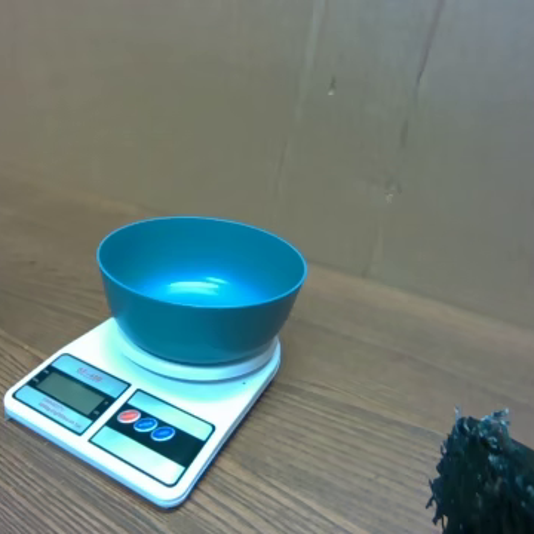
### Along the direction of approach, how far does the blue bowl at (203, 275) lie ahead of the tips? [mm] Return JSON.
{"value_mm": 348}

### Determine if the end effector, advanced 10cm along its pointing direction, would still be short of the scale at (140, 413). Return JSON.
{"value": true}

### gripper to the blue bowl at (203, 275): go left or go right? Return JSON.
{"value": "left"}

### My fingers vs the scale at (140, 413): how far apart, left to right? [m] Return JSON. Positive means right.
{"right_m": -0.053}

